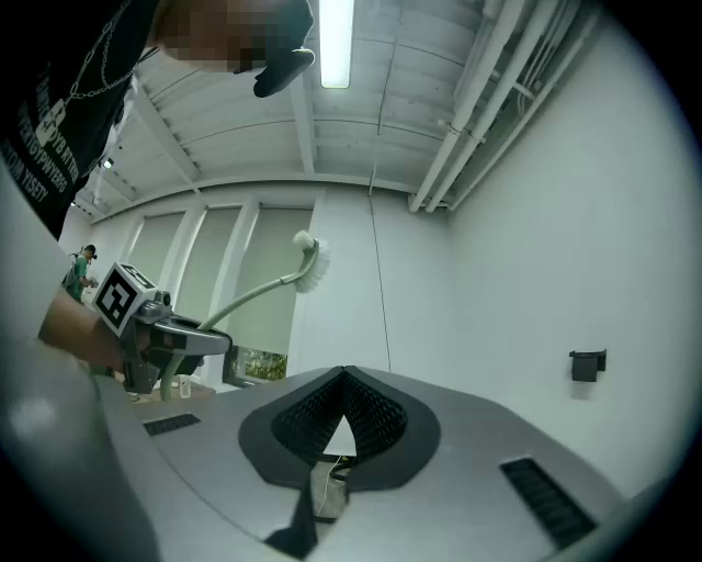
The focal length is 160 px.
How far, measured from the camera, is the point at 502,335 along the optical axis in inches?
34.76

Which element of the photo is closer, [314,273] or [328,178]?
[314,273]

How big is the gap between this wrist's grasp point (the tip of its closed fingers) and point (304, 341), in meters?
1.243

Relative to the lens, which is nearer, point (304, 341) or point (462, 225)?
point (304, 341)

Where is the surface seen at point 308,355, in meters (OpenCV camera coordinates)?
(-0.328, 0.562, 1.194)

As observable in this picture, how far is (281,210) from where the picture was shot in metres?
1.691

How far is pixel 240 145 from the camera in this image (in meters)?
1.184

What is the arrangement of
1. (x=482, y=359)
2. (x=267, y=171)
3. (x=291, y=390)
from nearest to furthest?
(x=291, y=390) → (x=482, y=359) → (x=267, y=171)

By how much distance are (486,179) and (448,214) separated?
645 mm

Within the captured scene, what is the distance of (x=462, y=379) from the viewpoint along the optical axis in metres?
1.196

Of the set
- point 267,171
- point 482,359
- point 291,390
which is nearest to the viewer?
point 291,390

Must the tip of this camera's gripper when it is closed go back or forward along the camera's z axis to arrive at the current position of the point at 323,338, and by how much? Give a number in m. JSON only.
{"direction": "forward", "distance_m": 1.137}

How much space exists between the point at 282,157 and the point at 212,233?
112.8 cm

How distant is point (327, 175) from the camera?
1447mm

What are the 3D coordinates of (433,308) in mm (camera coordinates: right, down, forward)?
(735, 241, 1382)

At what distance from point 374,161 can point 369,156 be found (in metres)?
0.081

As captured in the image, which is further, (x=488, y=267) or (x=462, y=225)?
(x=462, y=225)

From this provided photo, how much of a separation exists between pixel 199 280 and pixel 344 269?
1.520 metres

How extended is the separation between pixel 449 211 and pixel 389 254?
3.130 feet

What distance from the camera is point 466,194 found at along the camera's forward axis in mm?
1323

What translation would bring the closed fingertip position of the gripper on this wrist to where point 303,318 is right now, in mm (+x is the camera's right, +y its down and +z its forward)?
(-371, 237, 1150)

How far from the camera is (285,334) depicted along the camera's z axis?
1.339 metres

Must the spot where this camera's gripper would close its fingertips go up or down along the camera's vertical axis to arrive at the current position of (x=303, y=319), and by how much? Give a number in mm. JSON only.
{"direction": "down", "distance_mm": 245}

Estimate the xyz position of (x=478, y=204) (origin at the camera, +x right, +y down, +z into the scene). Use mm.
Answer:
(1121, -682, 1172)

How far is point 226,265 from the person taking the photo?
51.03 inches

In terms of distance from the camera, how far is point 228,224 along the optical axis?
153.9 centimetres

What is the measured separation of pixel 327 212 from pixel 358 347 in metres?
1.279
